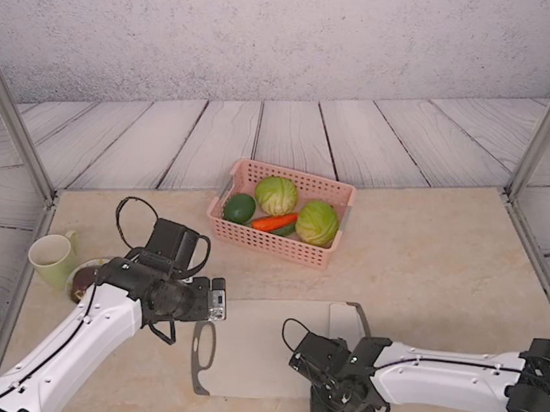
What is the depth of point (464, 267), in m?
1.086
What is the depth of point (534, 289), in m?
1.054
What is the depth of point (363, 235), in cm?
117.1
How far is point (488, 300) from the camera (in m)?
1.033
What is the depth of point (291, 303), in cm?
102.7
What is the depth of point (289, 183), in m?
1.157
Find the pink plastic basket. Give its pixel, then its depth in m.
(246, 174), 1.221 m
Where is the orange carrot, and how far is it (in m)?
(266, 225), 1.129 m
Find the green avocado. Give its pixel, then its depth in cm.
(239, 207), 114.4 cm
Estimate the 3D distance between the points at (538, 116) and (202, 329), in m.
0.878
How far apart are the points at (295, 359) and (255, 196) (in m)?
0.514
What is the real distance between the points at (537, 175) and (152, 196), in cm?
94.3
